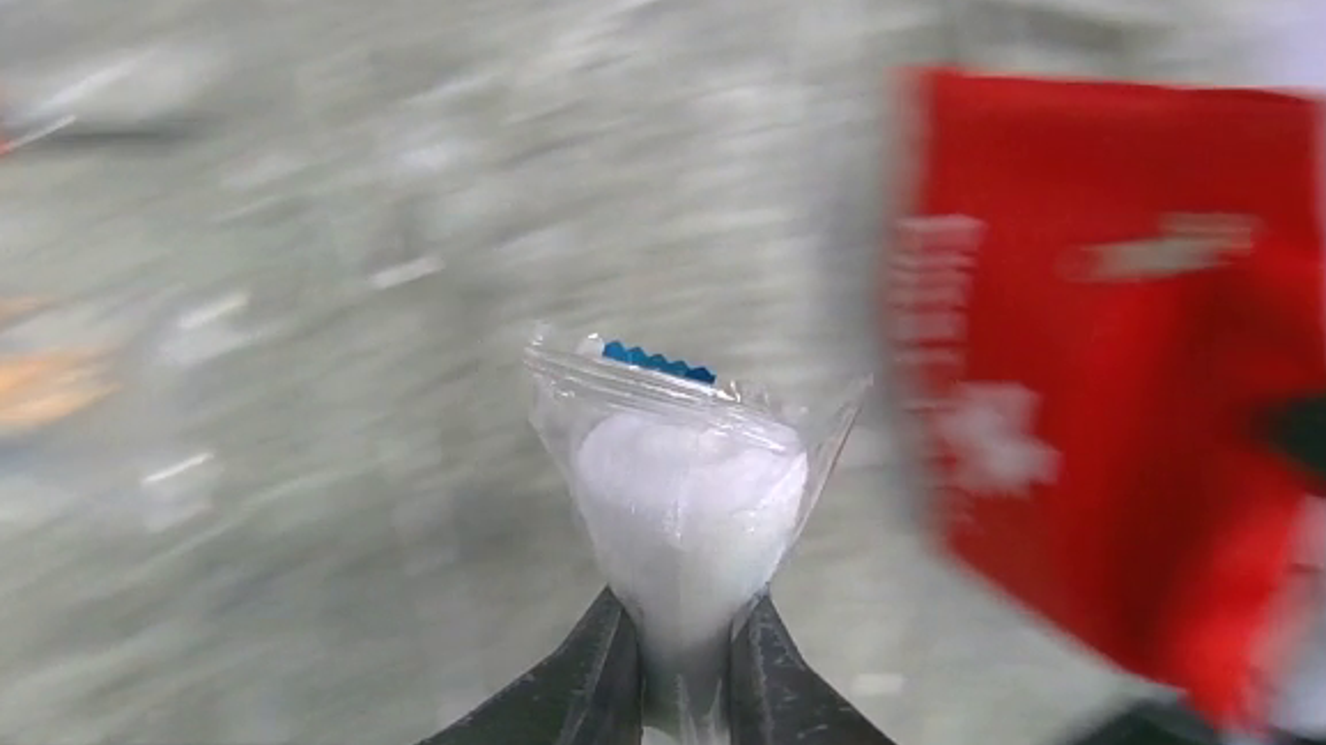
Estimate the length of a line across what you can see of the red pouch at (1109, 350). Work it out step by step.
Real size ≈ 16.0 cm
Edge pixels: (1090, 645), (1128, 85)
Apparent size = √((1128 - 1090)² + (645 - 85)²) = 561 px
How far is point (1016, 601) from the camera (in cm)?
30.8
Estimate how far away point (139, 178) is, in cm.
22.3
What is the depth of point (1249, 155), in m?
0.20
